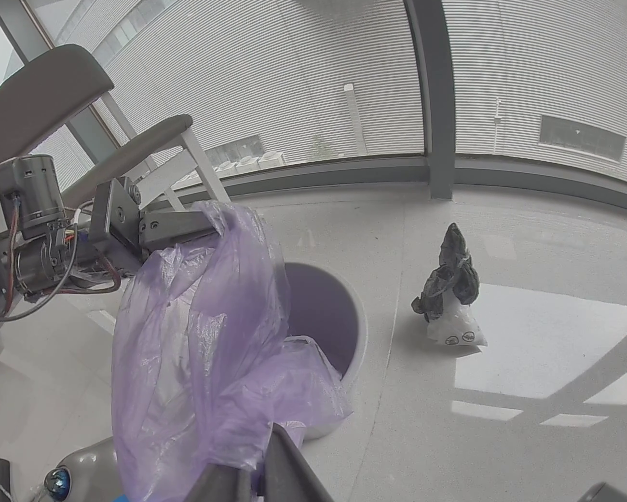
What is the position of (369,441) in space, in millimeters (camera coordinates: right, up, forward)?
(105, -295, 336)

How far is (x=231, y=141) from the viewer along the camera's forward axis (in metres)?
0.933

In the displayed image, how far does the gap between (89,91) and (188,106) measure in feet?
1.476

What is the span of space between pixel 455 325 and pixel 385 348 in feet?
0.429

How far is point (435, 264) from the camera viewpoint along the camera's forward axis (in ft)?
1.800

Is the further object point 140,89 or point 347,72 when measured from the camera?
point 140,89

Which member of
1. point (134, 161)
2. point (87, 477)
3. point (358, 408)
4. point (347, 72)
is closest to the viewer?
point (87, 477)

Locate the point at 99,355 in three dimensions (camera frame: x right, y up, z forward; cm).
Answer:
(-68.6, -32.4, 57.4)

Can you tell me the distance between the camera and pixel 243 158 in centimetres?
97.8

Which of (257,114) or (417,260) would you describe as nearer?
(417,260)

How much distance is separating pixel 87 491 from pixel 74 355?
0.791 metres

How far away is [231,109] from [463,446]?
1.103 meters

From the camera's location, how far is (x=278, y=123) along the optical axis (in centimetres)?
84.7

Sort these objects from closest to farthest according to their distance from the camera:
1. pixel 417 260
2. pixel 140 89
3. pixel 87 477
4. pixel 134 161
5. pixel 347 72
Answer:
1. pixel 87 477
2. pixel 134 161
3. pixel 417 260
4. pixel 347 72
5. pixel 140 89

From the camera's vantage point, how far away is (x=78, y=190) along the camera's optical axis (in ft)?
0.903

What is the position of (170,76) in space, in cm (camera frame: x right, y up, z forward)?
(-48.9, 68.5, 76.6)

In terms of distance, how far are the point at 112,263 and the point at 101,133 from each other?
50.69 inches

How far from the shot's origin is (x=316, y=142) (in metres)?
0.867

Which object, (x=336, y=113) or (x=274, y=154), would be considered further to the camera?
(x=274, y=154)

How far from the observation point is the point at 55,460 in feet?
1.050

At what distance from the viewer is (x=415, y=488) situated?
0.272 m

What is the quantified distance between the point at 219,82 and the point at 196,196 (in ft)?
1.682

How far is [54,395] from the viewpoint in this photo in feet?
1.583
